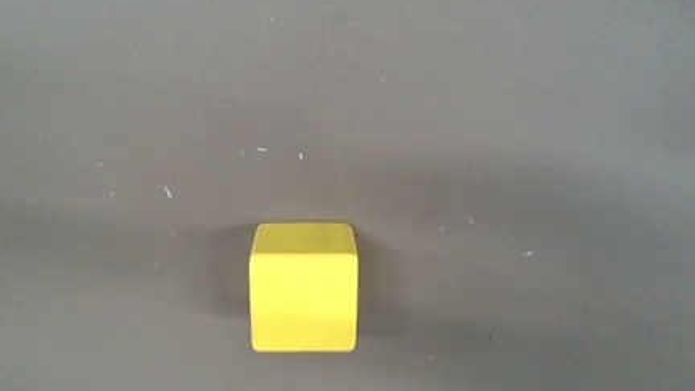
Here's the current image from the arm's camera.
How far does the yellow block seen at [303, 288] lie from the point of view of this shot? (in meters) Tell me briefly.
About 0.288m.
the yellow block seen at [303, 288] how wide
(in meters) Tell me briefly.
0.050m, roughly.
